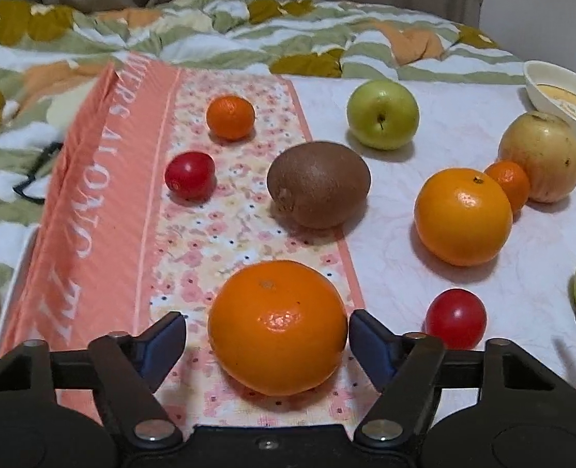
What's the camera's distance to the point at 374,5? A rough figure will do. Approximately 119 cm.
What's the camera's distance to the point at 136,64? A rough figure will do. Approximately 36 cm.
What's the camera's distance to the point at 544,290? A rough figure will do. Approximately 20 cm.
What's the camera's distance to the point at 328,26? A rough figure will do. Approximately 95 cm.
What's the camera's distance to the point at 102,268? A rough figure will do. Approximately 20 cm.
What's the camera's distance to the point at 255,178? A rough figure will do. Approximately 26 cm.
